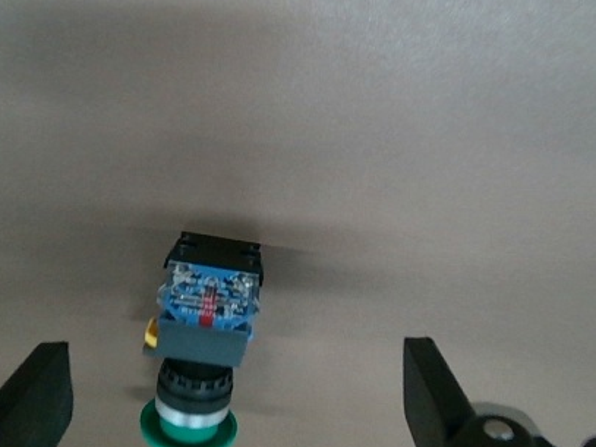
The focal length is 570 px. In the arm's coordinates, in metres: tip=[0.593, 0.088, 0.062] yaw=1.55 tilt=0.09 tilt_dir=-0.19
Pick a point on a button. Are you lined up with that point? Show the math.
Button: pixel (202, 339)
Going straight down, the gripper lands at: (244, 293)
Error right in the image ≈ -0.015 m
Error up in the image ≈ -0.014 m
Image right, in the arm's axes = (cos(yaw), sin(yaw)) = (cos(1.55), sin(1.55)) = (0.021, 1.000)
Image up, in the arm's axes = (-sin(yaw), cos(yaw)) = (-1.000, 0.021)
Move = error right × image right + error up × image up = -0.015 × (0.021, 1.000) + (-0.014) × (-1.000, 0.021) = (0.014, -0.015) m
New position = tip + move = (0.593, 0.088) + (0.014, -0.015) = (0.607, 0.073) m
Distance to move = √(0.014² + (-0.015)²) = 0.021 m
Lined up (within 0.02 m)? 0.021 ≥ 0.02, so no
